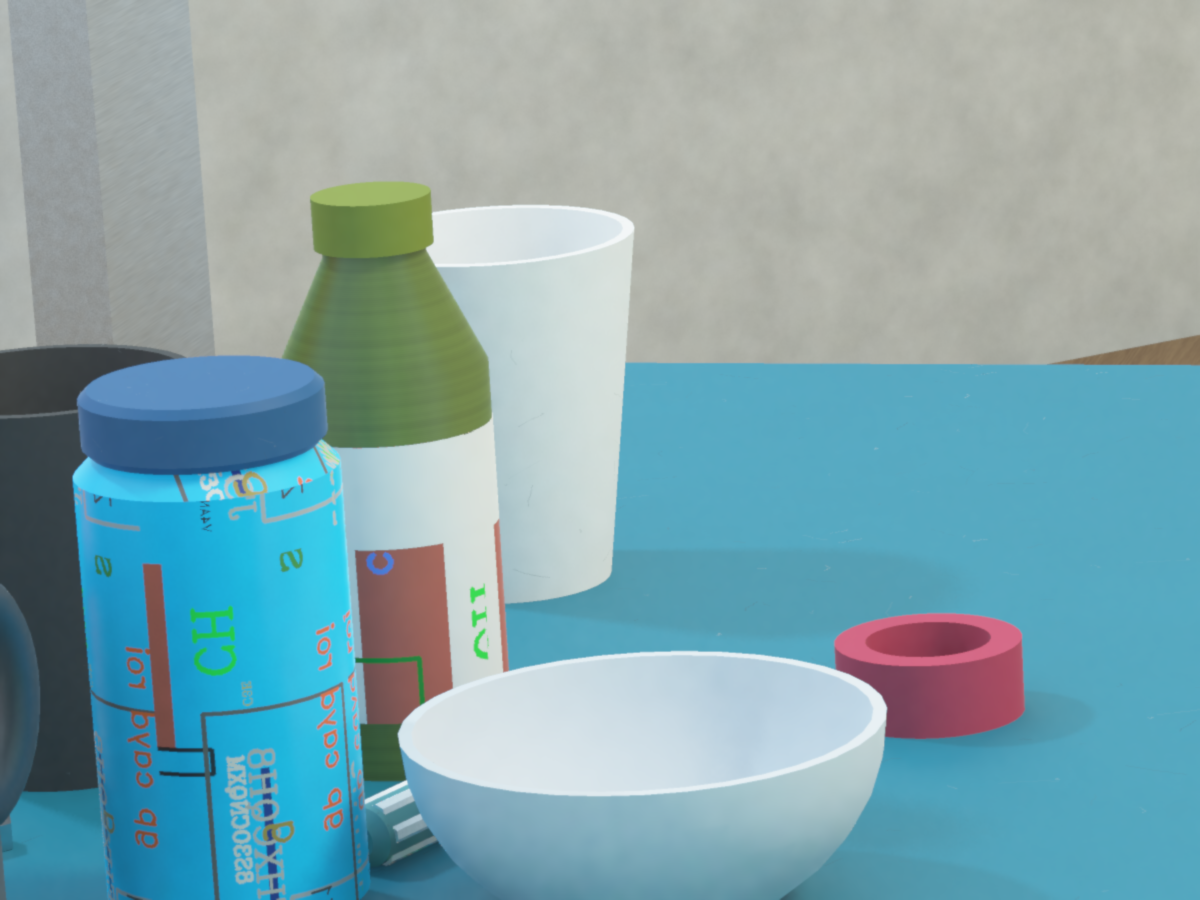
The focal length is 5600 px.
Operator: How much distance separates the camera from the surface at (271, 545) (cm)?
Robot: approx. 125 centimeters
Operator: How far away does the bowl seen at (643, 749) sit from the point where this was shot (cm)?
Robot: approx. 133 centimeters
Operator: Camera-to-jar seen at (220, 634) range (cm)?
Robot: approx. 125 centimeters
Operator: Measured from the camera, is the surface at (743, 18) farther than the surface at (1162, 692)?
Robot: yes
